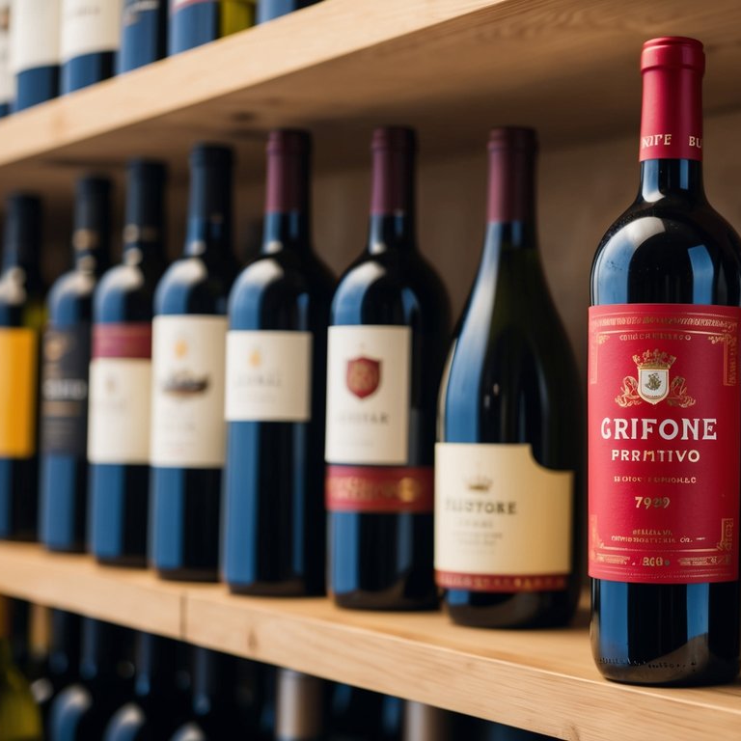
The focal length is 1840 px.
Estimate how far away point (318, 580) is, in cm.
110.7
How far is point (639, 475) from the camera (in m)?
0.844
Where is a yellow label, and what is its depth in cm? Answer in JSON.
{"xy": [4, 392], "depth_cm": 137.5}
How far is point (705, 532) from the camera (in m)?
0.847
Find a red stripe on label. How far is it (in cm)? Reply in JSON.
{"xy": [502, 582], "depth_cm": 98.8}
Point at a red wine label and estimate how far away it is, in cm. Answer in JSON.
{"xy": [665, 443], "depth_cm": 84.2}
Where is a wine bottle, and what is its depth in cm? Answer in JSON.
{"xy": [671, 408], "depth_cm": 84.1}
